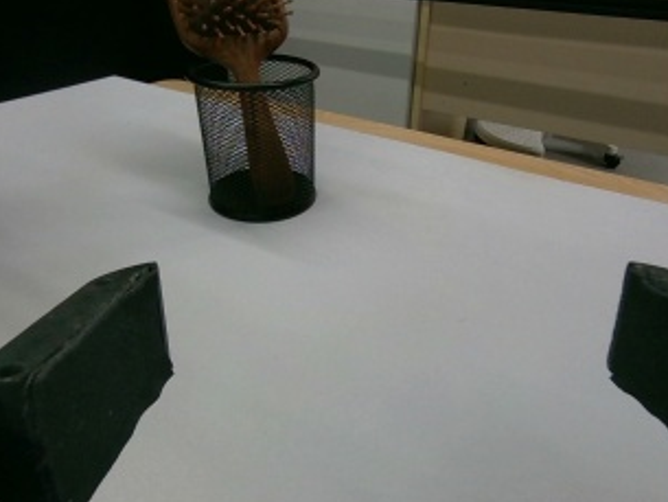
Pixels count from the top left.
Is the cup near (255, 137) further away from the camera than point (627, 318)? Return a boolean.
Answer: True
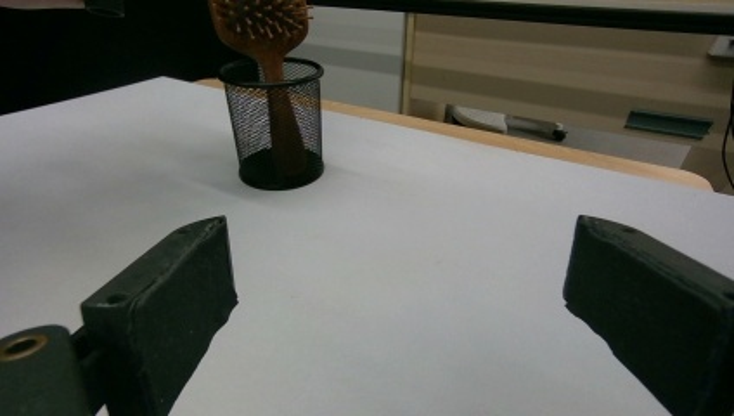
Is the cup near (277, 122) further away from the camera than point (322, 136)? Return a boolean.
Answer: False
